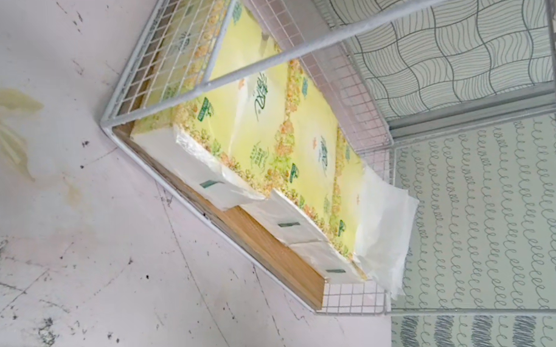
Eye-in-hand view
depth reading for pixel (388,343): 63.8 centimeters
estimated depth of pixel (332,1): 62.2 centimeters
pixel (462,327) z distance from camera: 68.5 centimeters
